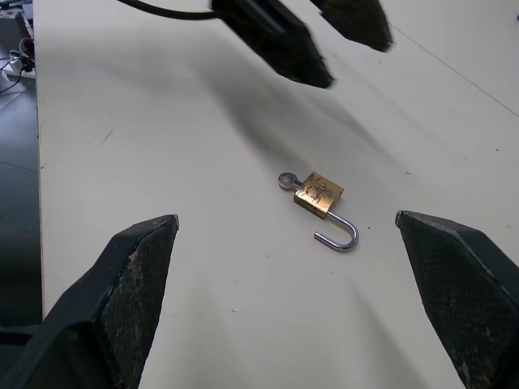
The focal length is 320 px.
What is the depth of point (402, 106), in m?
0.277
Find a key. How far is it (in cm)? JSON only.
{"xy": [288, 181], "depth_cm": 21.1}
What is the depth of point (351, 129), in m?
0.253
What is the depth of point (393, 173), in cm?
22.8
